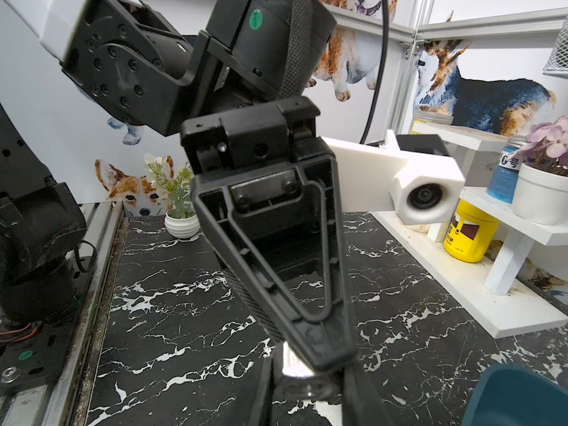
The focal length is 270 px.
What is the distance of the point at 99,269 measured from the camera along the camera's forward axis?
0.427 metres

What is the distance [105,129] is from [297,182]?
571 millimetres

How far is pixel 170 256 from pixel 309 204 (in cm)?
39.2

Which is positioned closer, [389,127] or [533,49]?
[533,49]

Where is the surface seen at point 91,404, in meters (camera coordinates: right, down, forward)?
(-0.179, 0.169, 0.264)

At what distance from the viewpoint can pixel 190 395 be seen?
27.2cm

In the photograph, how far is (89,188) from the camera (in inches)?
23.54

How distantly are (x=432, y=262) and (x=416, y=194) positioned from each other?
385 millimetres

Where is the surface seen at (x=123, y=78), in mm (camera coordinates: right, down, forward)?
(-108, -85, 193)

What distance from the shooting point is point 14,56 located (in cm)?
48.6

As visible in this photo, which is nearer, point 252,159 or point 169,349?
point 252,159

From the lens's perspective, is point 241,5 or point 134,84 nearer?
point 241,5

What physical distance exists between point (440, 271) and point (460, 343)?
145 mm

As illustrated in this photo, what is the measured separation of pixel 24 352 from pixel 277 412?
0.876 ft

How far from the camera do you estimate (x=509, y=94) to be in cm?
51.2

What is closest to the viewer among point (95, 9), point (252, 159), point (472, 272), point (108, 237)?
point (252, 159)

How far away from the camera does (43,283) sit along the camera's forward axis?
32.0 cm

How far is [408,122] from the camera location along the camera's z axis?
75.5 cm

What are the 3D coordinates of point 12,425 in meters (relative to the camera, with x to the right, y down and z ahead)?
(-0.232, 0.171, 0.247)

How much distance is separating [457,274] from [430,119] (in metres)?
0.306

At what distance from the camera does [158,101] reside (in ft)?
0.628

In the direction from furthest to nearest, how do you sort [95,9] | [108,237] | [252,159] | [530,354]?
[108,237]
[530,354]
[95,9]
[252,159]

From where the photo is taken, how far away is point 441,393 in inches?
11.12
